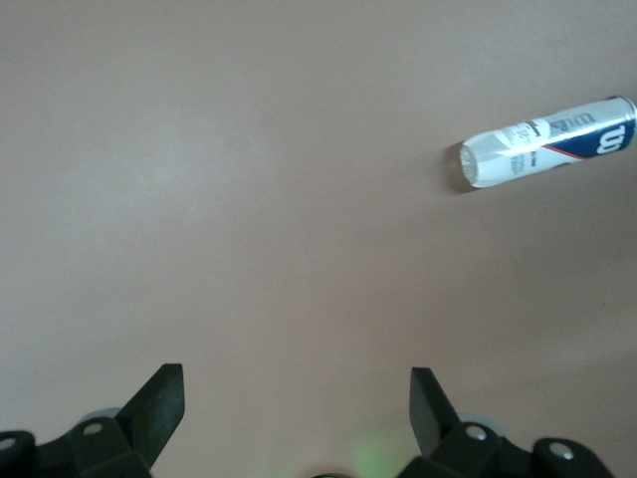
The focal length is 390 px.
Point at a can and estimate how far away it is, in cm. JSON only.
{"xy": [547, 155], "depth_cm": 50.7}
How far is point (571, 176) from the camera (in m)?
0.585
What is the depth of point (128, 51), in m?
0.546
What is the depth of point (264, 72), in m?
0.552
